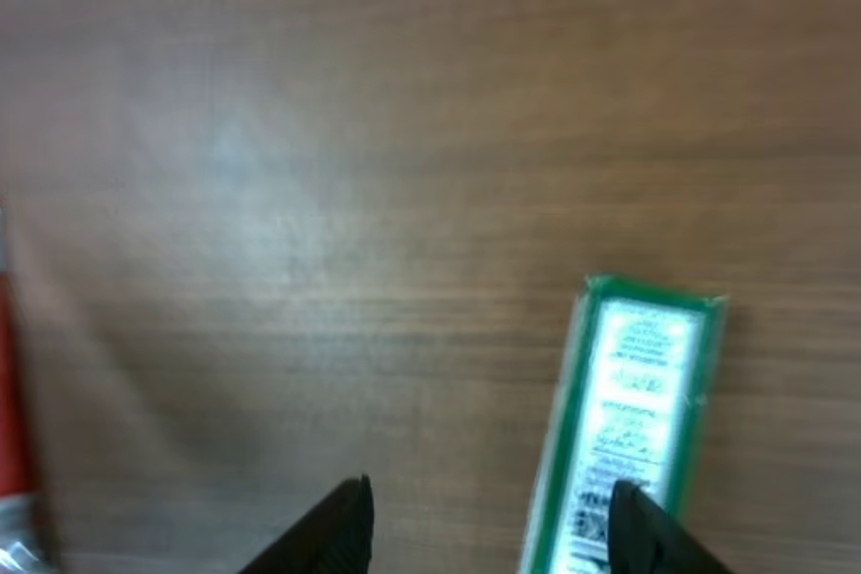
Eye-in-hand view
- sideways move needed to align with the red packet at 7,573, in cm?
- 17.2 cm to the left
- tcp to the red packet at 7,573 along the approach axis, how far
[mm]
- 64 mm
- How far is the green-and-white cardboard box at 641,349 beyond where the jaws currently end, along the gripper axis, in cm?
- 4.8 cm
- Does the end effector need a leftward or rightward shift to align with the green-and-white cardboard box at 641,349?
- right
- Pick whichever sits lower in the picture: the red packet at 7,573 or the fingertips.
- the red packet at 7,573
